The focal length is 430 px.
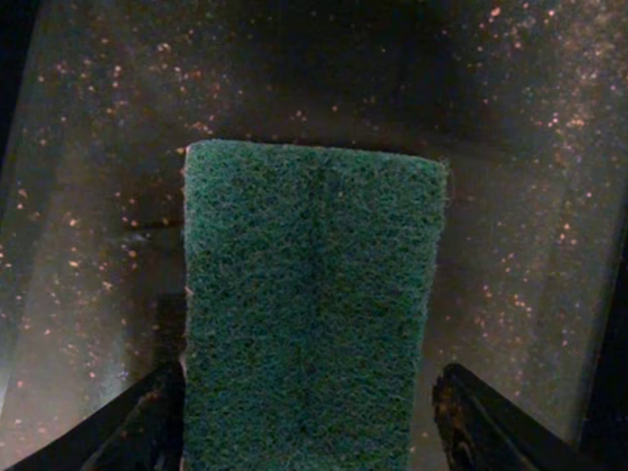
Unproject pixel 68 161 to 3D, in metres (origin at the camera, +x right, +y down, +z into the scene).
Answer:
(-0.062, -0.019, 0.107)

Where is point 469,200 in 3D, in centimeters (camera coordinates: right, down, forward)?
(4.4, -1.0, 12.2)

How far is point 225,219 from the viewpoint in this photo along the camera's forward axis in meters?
0.083

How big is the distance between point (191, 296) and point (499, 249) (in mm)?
88

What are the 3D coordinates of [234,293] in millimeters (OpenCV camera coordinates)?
(-16, 12, 84)

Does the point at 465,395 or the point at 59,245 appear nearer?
the point at 465,395

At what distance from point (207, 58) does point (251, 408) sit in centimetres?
8.7

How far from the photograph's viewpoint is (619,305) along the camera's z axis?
0.412 feet

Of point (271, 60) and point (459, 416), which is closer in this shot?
point (459, 416)

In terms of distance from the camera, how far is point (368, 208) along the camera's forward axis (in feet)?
0.283

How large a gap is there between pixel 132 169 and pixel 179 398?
0.190 ft

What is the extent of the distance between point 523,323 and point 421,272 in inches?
2.26

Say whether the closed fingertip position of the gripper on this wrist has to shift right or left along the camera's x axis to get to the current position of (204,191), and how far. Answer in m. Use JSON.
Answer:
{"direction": "left", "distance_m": 0.020}

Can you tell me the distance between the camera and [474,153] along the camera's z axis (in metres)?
0.122

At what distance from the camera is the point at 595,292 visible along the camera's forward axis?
0.418 ft

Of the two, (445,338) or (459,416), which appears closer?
(459,416)

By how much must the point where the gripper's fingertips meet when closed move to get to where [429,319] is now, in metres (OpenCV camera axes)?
(0.034, -0.010, 0.026)

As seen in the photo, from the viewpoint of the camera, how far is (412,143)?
0.119m

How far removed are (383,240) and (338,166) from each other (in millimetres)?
18

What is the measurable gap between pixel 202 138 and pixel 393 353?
0.235ft

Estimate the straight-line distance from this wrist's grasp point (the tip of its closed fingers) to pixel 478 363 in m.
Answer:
0.057

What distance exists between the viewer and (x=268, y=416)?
0.282ft

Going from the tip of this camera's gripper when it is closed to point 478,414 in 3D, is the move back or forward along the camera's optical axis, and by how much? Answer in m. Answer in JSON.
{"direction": "back", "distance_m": 0.021}

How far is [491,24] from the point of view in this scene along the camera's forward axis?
121 millimetres

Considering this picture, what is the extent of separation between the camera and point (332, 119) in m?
0.116
